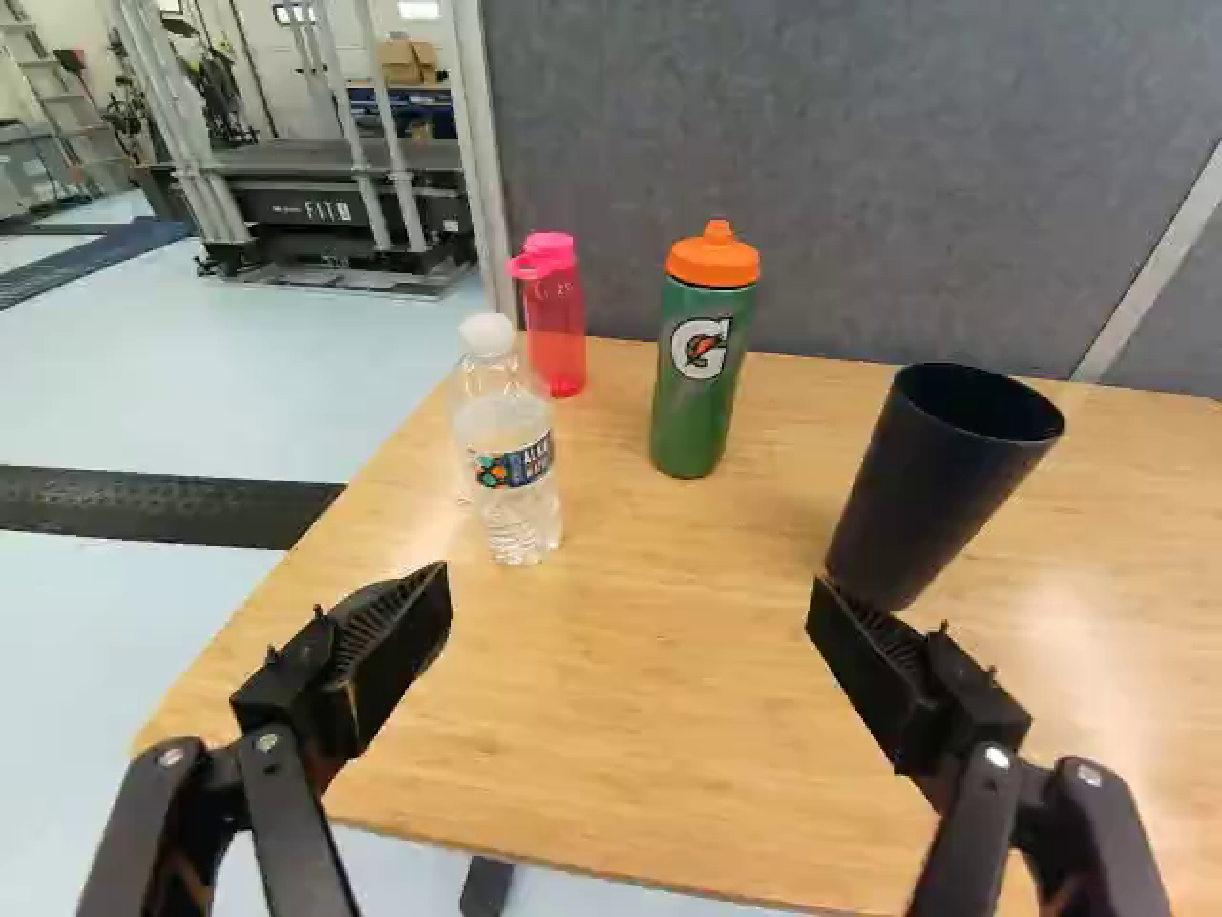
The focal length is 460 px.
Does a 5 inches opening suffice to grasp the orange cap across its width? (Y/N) Y
